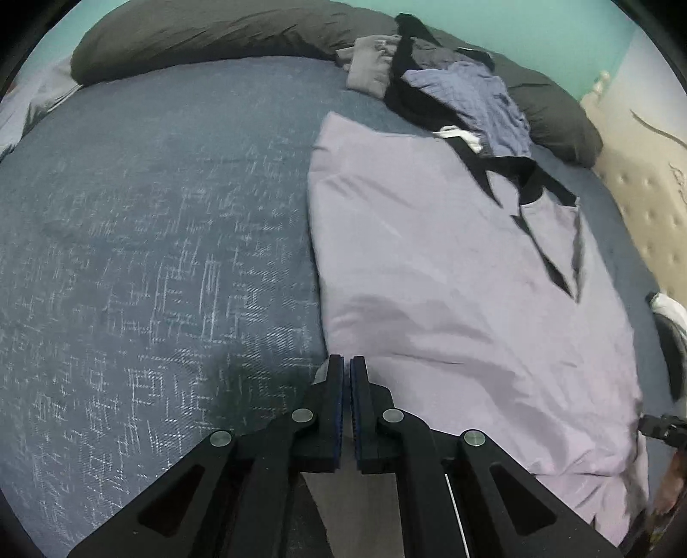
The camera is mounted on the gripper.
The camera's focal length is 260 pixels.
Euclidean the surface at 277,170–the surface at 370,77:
32.7 centimeters
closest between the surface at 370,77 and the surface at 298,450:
the surface at 298,450
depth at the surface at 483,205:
24.5 centimeters
